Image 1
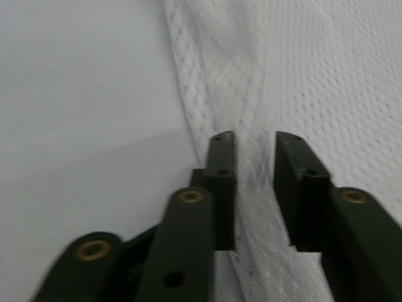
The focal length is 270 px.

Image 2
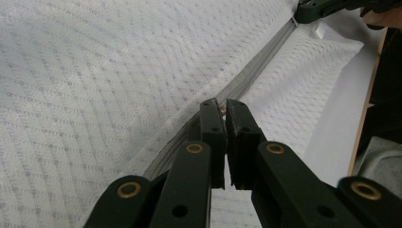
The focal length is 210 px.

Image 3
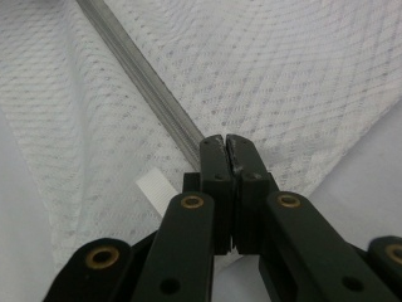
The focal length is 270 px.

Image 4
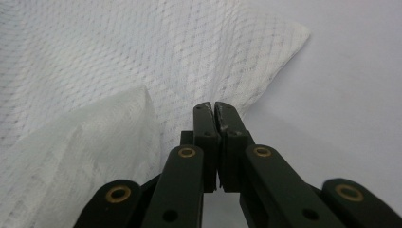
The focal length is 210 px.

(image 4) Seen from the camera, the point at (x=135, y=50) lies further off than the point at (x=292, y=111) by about 3.9 cm.
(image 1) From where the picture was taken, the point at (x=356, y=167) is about 13.3 cm away.
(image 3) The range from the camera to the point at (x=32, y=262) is 11.4 cm.
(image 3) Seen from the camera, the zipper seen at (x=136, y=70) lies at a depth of 13.3 cm.
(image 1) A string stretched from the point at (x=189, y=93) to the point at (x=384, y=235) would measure 8.5 cm.
